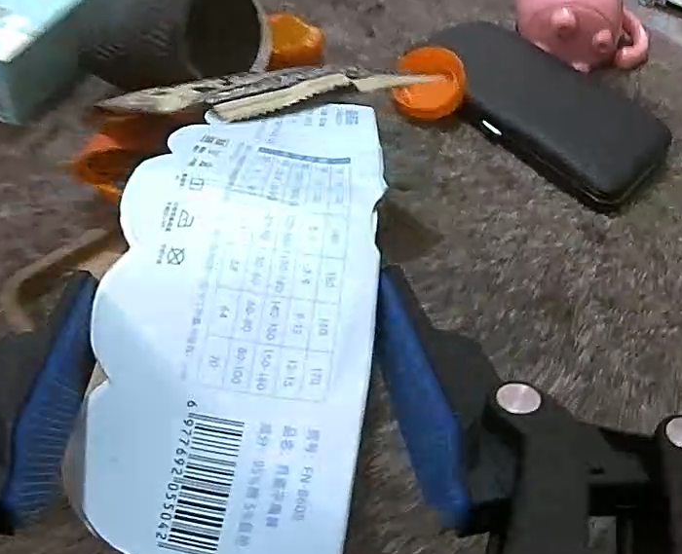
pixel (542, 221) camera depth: 26 centimeters.
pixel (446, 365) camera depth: 9 centimeters.
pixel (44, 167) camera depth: 25 centimeters.
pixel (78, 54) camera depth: 29 centimeters.
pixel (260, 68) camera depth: 27 centimeters.
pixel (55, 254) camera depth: 21 centimeters.
